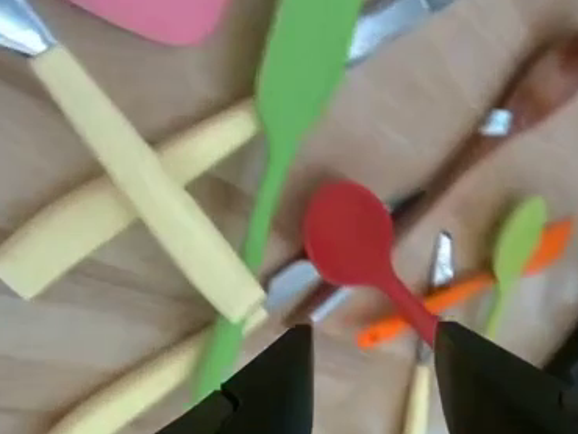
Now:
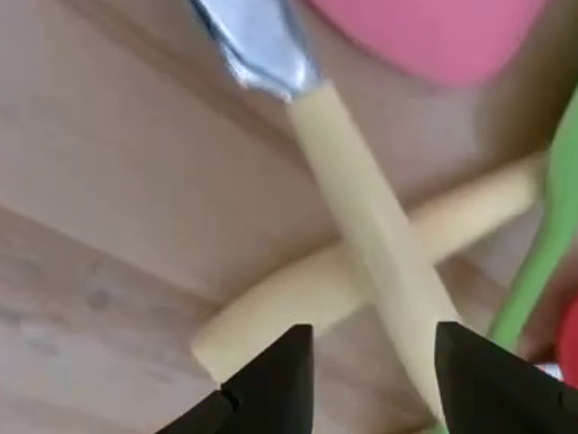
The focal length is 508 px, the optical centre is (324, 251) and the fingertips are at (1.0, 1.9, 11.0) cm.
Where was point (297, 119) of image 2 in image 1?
[41, 73]
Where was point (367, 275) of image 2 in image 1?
[132, 201]
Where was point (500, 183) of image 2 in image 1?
[232, 117]
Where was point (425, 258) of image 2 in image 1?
[177, 182]
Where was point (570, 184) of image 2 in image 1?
[278, 120]
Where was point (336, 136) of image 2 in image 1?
[75, 82]
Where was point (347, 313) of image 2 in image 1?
[121, 229]
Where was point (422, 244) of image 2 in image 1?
[172, 171]
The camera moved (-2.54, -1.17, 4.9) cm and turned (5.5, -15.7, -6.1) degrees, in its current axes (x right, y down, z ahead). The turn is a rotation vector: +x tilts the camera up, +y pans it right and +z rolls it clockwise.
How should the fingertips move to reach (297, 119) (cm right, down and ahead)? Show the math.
Same point in image 1: (41, 73)
Lens distortion: small
With the camera's turn undone = (41, 73) rotated by (-5.5, 15.7, 6.1) degrees = (223, 122)
Parallax in x = 223 − 297 = -74 px
Pixels from centre = 223 − 324 = -101 px
Depth = (focal length × move right − pixels from centre × move ahead) ÷ parallax = (508 × (-2.54) − (-101) × 4.9) ÷ (-74) = (-1290.32 − (-494.9)) ÷ (-74) = -795.42 ÷ (-74) = 10.7 cm
Right of the camera = (x − centre x) × depth ÷ focal length = (297 − 324) × 10.7 ÷ 508 = -0.6 cm
Down from the camera = (y − centre y) × depth ÷ focal length = (119 − 251) × 10.7 ÷ 508 = -2.8 cm
Offset = (right, down, depth) − fingertips = (-0.6, -2.8, 10.7) − (1.0, 1.9, 11.0) = (-1.6, -4.7, -0.3) cm
Is that point where the fingertips would close? no
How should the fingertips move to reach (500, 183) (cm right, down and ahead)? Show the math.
Same point in image 1: (232, 117)
Lens distortion: small
With the camera's turn undone = (232, 117) rotated by (-5.5, 15.7, 6.1) degrees = (384, 168)
Parallax in x = 384 − 500 = -116 px
Pixels from centre = 384 − 324 = 60 px
Depth = (focal length × move right − pixels from centre × move ahead) ÷ parallax = (508 × (-2.54) − 60 × 4.9) ÷ (-116) = (-1290.32 − 294) ÷ (-116) = -1584.32 ÷ (-116) = 13.7 cm
Right of the camera = (x − centre x) × depth ÷ focal length = (500 − 324) × 13.7 ÷ 508 = 4.7 cm
Down from the camera = (y − centre y) × depth ÷ focal length = (183 − 251) × 13.7 ÷ 508 = -1.8 cm
Offset = (right, down, depth) − fingertips = (4.7, -1.8, 13.7) − (1.0, 1.9, 11.0) = (3.7, -3.7, 2.7) cm
Is that point where the fingertips would close? no
